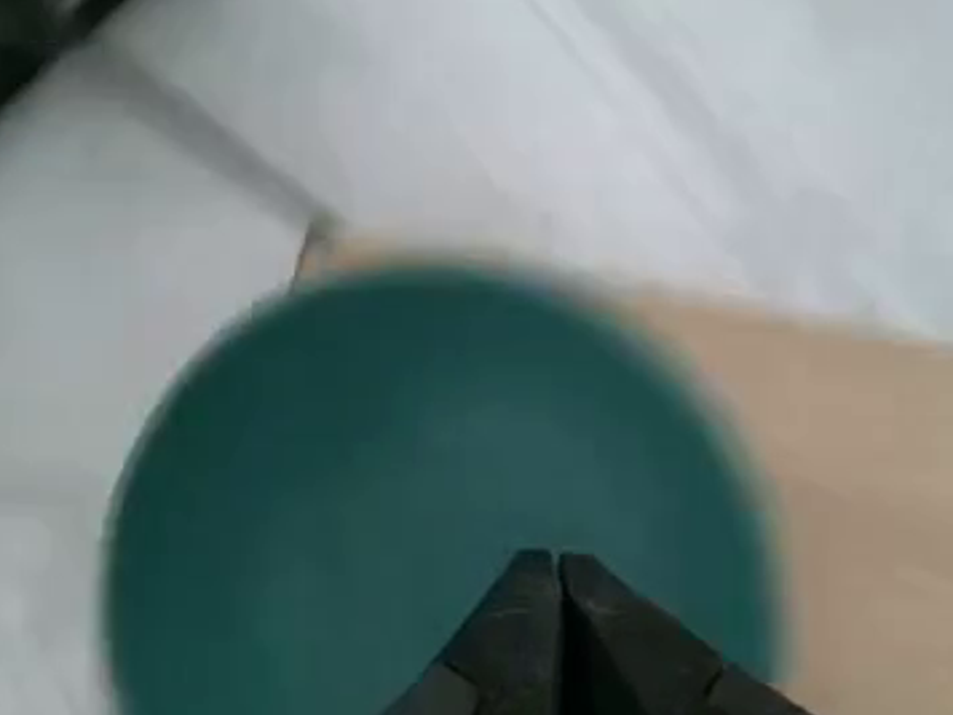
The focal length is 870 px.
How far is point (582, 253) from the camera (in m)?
0.33
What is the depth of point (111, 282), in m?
0.40
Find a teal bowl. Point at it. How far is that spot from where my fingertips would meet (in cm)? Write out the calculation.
Where the fingertips would meet: pixel (556, 589), depth ≈ 10.9 cm
Teal bowl: pixel (426, 421), depth ≈ 20.2 cm
Ahead = object depth - fingertip depth = 20.2 - 10.9 = 9.3 cm
Right of the fingertips ≈ -2.1 cm
Down from the fingertips ≈ -2.3 cm
Distance = √(ahead² + right² + down²) = √(9.3² + (-2.1)² + (-2.3)²) = 9.8 cm
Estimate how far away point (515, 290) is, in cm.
18.8
